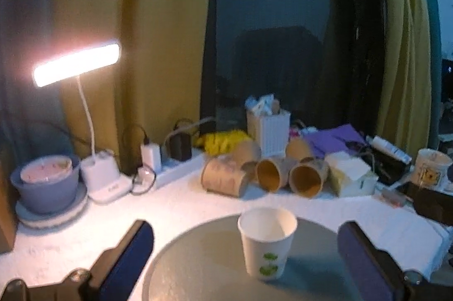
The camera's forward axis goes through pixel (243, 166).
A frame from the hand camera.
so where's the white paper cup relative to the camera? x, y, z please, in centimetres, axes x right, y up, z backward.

(2.7, -9.7, -27.2)

